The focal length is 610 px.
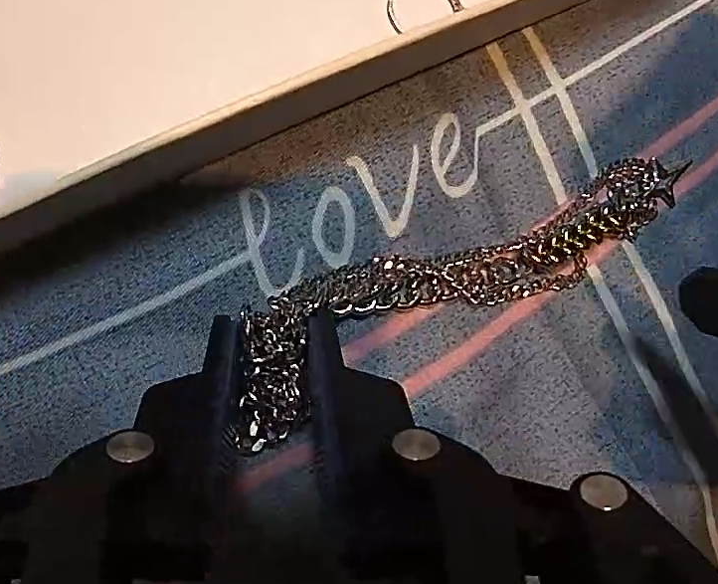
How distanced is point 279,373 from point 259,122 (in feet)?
0.171

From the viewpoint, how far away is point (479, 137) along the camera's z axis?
148 mm

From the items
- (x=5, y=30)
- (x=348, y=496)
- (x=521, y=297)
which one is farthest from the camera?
(x=521, y=297)

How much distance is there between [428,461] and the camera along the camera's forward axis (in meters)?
0.082

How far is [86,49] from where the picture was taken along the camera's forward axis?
120 mm

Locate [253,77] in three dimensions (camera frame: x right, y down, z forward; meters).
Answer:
(-0.023, -0.048, 0.129)

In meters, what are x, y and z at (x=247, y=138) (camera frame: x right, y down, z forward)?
(-0.023, -0.031, 0.121)

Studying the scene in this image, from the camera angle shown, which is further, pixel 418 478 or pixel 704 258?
pixel 704 258

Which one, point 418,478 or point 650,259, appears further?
point 650,259

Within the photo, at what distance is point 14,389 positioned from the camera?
0.117 meters

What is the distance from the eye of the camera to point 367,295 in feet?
0.445

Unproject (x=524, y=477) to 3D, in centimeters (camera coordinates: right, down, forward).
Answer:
(4.2, 4.7, 14.4)

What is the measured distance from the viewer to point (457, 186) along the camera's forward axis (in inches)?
5.72

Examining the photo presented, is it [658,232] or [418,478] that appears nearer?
[418,478]

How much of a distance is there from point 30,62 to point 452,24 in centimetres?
9.4

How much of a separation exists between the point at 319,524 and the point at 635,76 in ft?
0.480

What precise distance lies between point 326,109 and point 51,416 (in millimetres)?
92

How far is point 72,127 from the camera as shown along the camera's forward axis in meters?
0.120

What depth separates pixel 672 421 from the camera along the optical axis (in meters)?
0.154

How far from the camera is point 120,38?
12.2 cm

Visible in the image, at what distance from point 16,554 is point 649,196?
16.2cm

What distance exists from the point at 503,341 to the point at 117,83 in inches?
4.29

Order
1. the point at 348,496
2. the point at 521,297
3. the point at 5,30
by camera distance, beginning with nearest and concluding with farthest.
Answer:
the point at 348,496, the point at 5,30, the point at 521,297
